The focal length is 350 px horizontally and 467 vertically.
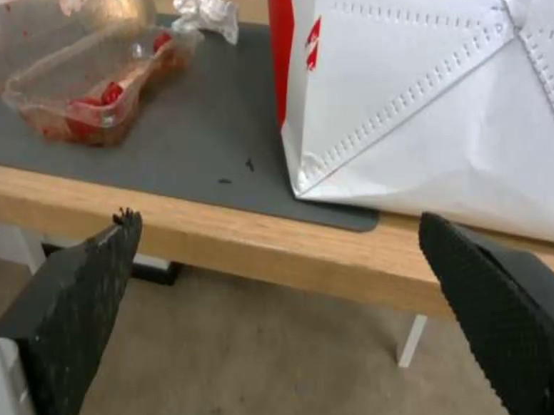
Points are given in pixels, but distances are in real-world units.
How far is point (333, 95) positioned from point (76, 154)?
8.41 inches

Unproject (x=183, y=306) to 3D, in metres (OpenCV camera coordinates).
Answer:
(-0.319, 0.253, 1.154)

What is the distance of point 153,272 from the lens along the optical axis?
1.209 metres

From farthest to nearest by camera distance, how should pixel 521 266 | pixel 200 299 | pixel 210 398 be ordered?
pixel 200 299 > pixel 210 398 > pixel 521 266

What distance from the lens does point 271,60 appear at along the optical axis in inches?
17.87

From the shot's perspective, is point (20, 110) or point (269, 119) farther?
point (269, 119)

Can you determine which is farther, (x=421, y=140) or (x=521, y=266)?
(x=421, y=140)

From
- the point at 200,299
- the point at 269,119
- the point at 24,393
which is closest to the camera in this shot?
the point at 24,393

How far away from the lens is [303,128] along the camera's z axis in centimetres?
23.0

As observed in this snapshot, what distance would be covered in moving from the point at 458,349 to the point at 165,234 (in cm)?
120.7

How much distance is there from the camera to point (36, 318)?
0.073m

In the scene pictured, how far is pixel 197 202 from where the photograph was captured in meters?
0.248

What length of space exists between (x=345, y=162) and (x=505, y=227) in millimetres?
104

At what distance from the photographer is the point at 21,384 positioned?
0.068 meters

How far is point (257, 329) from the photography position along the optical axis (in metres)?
1.128

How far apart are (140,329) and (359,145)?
1.035m

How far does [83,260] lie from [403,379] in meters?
1.143

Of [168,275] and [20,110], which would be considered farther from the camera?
[168,275]

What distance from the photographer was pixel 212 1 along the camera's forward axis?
0.499 m

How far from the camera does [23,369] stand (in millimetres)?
70

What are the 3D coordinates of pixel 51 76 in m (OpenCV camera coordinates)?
(-0.201, -0.088, 0.298)

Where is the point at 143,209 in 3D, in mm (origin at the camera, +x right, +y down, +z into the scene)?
(-95, 1, 240)

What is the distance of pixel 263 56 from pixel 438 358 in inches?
39.74
